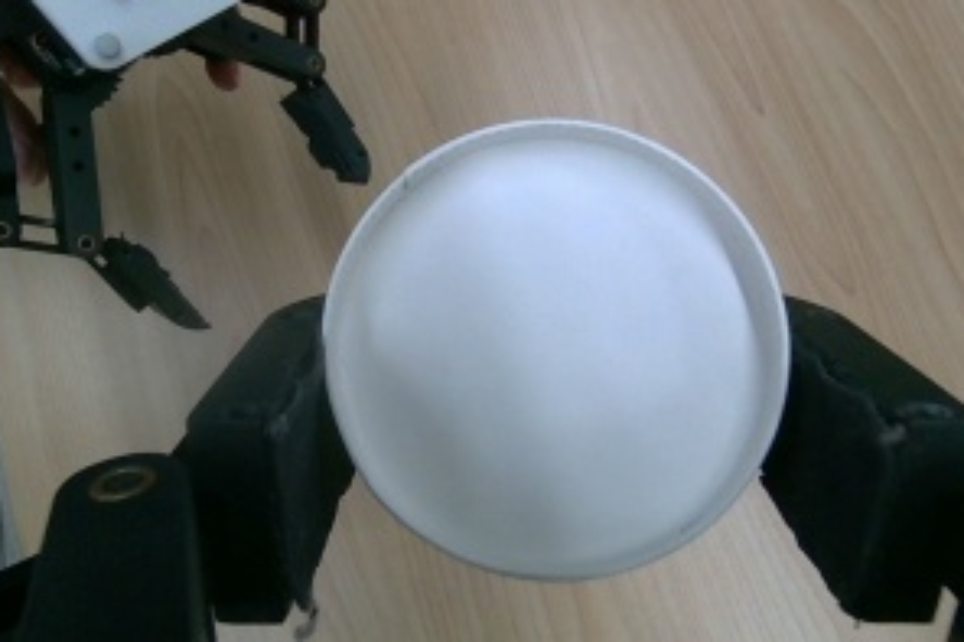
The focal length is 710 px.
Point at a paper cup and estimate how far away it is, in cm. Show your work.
Pixel: (555, 330)
Edges: (327, 350), (786, 350)
Size in the image = 786 - 327 = 459 px
Actual size ≈ 5.3 cm
Distance = focal length * actual size / size in the image = 710 * 5.3 / 459 = 8.2 cm
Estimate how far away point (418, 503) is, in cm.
8.1
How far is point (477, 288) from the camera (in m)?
0.085
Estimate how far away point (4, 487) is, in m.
0.340
